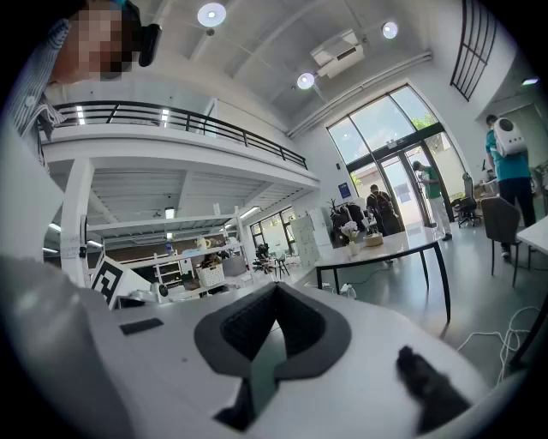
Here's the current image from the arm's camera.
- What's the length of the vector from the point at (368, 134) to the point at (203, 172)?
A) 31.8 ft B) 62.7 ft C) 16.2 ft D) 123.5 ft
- C
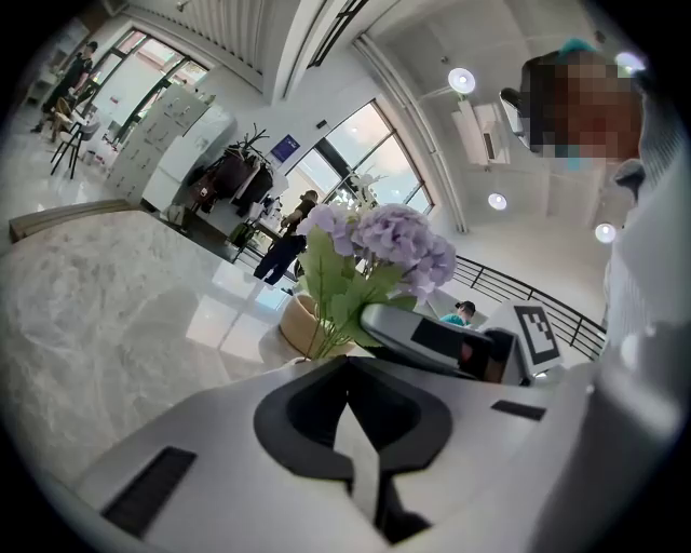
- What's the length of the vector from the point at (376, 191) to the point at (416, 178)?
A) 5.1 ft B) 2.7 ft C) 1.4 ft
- A
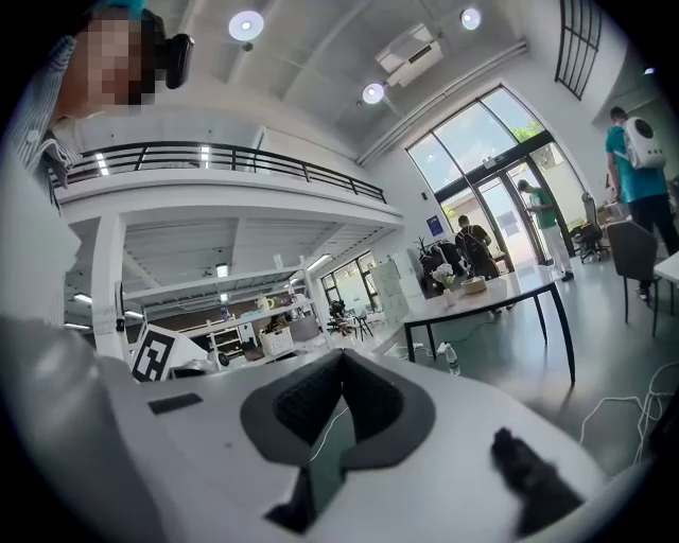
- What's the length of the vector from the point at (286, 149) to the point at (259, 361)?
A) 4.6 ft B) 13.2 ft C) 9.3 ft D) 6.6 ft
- B
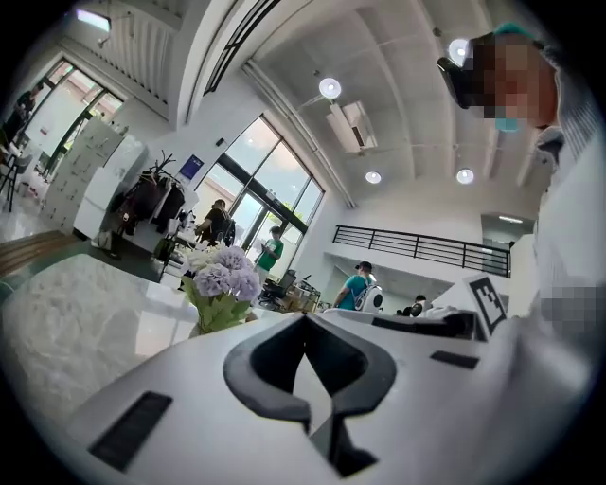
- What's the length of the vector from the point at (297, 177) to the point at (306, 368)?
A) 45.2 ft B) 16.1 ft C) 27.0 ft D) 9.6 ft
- B
